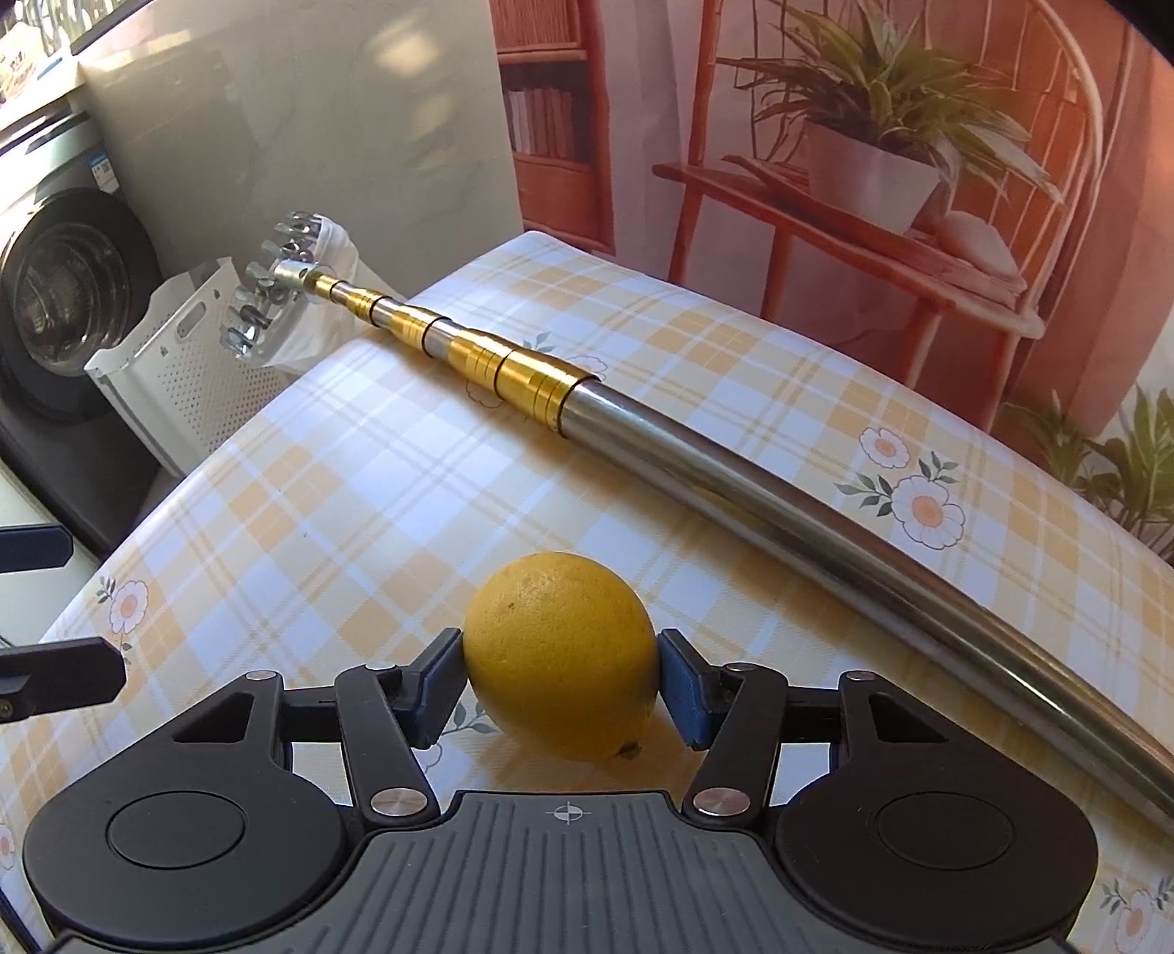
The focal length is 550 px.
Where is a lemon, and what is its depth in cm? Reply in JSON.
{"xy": [560, 641], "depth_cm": 11.9}
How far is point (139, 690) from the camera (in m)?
0.185
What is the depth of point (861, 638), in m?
0.175
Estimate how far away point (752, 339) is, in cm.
28.9
